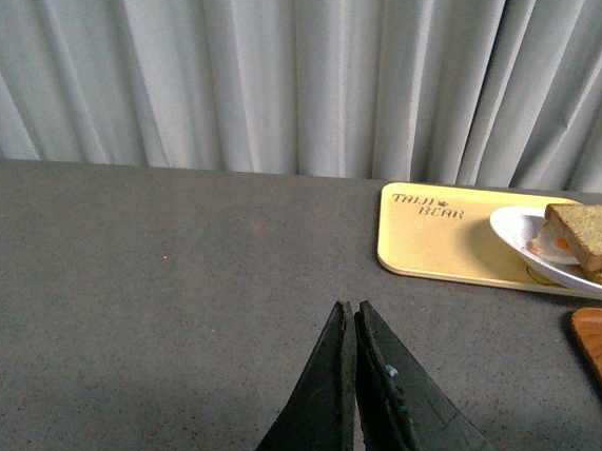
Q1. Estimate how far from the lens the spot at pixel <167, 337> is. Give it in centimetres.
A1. 41.5

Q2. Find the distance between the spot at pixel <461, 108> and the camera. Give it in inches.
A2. 24.5

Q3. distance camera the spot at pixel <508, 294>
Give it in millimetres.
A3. 462

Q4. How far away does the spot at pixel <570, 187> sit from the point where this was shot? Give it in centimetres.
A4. 70.2

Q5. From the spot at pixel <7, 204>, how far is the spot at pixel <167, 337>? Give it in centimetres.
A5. 41.4

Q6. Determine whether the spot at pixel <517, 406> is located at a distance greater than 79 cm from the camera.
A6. no

